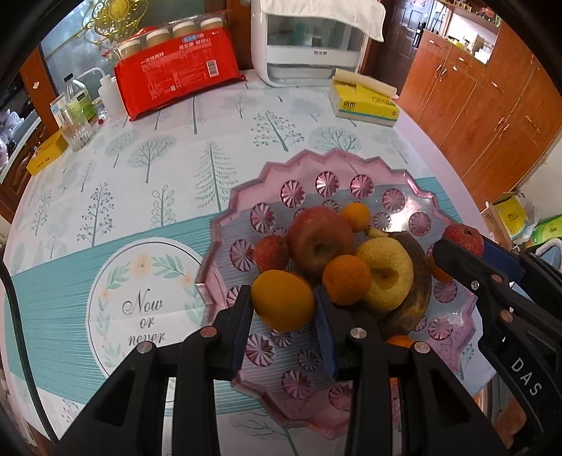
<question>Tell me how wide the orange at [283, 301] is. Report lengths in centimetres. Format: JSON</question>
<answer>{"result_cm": 3.2}</answer>
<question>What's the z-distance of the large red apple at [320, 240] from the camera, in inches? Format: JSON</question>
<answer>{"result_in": 7.1}</answer>
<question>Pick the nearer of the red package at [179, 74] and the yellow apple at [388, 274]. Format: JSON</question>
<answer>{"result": "yellow apple"}</answer>
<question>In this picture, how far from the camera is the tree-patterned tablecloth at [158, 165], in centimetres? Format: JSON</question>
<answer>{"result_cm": 29.8}</answer>
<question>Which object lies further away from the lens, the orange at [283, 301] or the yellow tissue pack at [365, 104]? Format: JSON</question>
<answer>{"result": "yellow tissue pack"}</answer>
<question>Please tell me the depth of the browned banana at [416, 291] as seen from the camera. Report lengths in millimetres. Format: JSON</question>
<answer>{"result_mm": 177}</answer>
